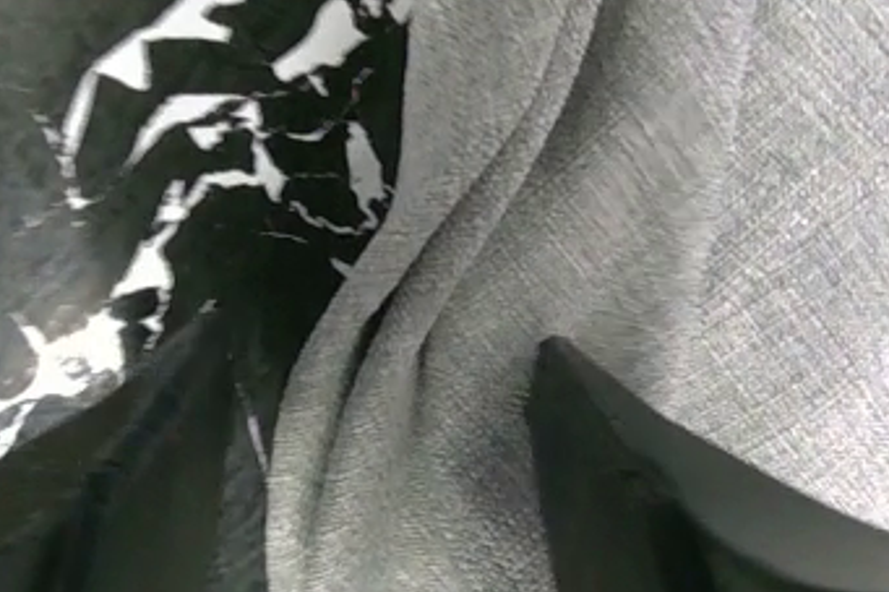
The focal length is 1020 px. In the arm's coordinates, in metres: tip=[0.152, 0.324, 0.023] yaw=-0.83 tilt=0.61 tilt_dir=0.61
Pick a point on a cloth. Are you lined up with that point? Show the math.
Cloth: at (804, 110)
Spot straight below the gripper: (371, 360)
Gap right in the picture: about 0.066 m
Gap up in the picture: about 0.034 m
Picture right, in the arm's axes = (cos(yaw), sin(yaw)) = (cos(-0.83), sin(-0.83)) = (0.675, -0.738)
Picture up, in the arm's axes = (-sin(yaw), cos(yaw)) = (0.738, 0.675)
Move = gap right * picture right + gap up * picture up = 0.066 * (0.675, -0.738) + 0.034 * (0.738, 0.675) = (0.070, -0.026) m
Goal = tip + move = (0.152, 0.324) + (0.070, -0.026) = (0.222, 0.298) m
Distance to move = sqrt(0.070^2 + (-0.026)^2) = 0.075 m
Lined up (within 0.02 m)? 0.075 >= 0.02, so no
